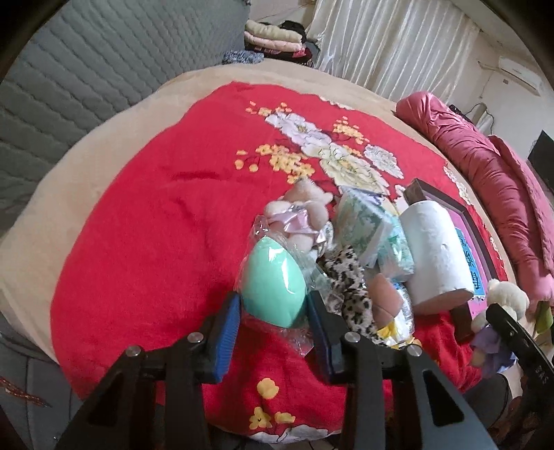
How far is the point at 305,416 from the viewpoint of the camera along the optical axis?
0.422 feet

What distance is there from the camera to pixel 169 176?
234 millimetres

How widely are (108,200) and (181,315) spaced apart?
15.3 centimetres

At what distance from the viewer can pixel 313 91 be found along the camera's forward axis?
0.66 meters

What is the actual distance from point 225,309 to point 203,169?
8.46 inches

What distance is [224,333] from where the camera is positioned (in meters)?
0.08

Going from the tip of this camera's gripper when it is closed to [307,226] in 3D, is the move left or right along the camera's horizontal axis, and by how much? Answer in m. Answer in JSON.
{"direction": "right", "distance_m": 0.030}

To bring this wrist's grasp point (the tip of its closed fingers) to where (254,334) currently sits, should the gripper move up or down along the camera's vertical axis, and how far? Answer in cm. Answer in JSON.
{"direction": "down", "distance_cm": 3.8}

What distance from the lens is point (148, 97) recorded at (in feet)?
1.41

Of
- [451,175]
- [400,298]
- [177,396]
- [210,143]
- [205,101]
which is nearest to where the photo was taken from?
[177,396]

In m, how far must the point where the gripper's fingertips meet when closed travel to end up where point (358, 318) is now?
0.07

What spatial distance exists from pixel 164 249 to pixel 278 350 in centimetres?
13.2

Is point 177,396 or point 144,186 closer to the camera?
point 177,396

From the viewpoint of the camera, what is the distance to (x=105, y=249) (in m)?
0.15

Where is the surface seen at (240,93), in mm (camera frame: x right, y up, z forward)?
(-91, 391, 455)

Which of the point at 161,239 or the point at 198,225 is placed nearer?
the point at 161,239

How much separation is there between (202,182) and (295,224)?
0.431ft

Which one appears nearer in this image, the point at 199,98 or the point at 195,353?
the point at 195,353

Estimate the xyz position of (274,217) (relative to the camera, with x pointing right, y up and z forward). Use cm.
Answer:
(-0.1, 2.2, 19.4)

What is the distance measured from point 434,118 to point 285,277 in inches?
49.25

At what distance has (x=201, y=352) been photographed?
70 mm

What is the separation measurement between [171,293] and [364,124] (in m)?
0.64

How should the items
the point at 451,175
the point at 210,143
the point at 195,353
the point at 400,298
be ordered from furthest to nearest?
1. the point at 451,175
2. the point at 210,143
3. the point at 400,298
4. the point at 195,353

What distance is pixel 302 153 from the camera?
347 mm

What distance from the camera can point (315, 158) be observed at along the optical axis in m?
0.34

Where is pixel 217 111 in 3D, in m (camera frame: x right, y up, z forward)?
(-0.118, 0.269, 0.369)

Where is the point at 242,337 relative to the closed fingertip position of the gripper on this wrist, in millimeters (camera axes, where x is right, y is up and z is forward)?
(-24, -40, 21)
